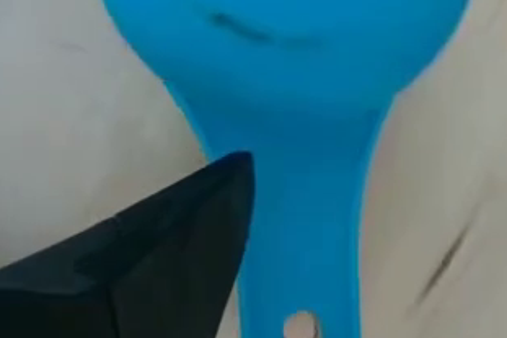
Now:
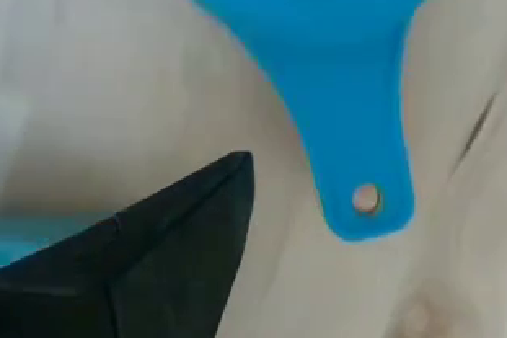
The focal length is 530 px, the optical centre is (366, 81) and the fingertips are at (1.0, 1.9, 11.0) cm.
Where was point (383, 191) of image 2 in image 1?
[323, 326]
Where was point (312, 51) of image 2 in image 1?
[261, 127]
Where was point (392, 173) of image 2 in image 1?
[337, 303]
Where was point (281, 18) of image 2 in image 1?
[229, 75]
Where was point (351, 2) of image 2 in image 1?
[318, 70]
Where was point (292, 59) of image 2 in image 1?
[239, 129]
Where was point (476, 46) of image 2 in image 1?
[455, 163]
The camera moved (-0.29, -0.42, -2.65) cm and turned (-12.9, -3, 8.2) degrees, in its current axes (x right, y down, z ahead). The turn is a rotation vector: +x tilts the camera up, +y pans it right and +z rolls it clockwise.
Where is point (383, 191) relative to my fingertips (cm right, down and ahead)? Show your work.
Same point in image 1: (323, 326)
Lens distortion: small
Without the rotation = (323, 326) rotated by (12.9, 3, -8.2) degrees = (378, 194)
Parallax in x = 378 - 383 = -5 px, too small to triangulate
Depth by eye ≈ 16.4 cm
Right of the camera = (x - centre x) * depth / focal length = (383 - 366) * 16.4 / 530 = 0.5 cm
Down from the camera = (y - centre y) * depth / focal length = (191 - 81) * 16.4 / 530 = 3.4 cm
From the fingertips = (right, down, depth) - fingertips = (0.5, 3.4, 16.4) - (1.0, 1.9, 11.0) = (-0.5, 1.5, 5.4) cm
Would the fingertips close on that exact spot? no
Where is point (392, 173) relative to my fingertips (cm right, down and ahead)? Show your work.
Same point in image 1: (337, 303)
Lens distortion: small
Without the rotation = (337, 303) rotated by (12.9, 3, -8.2) degrees = (387, 173)
Parallax in x = 387 - 392 = -5 px, too small to triangulate
Depth by eye ≈ 16.2 cm
Right of the camera = (x - centre x) * depth / focal length = (392 - 366) * 16.2 / 530 = 0.8 cm
Down from the camera = (y - centre y) * depth / focal length = (173 - 81) * 16.2 / 530 = 2.8 cm
From the fingertips = (right, down, depth) - fingertips = (0.8, 2.8, 16.2) - (1.0, 1.9, 11.0) = (-0.2, 0.9, 5.2) cm
Would the fingertips close on that exact spot? no
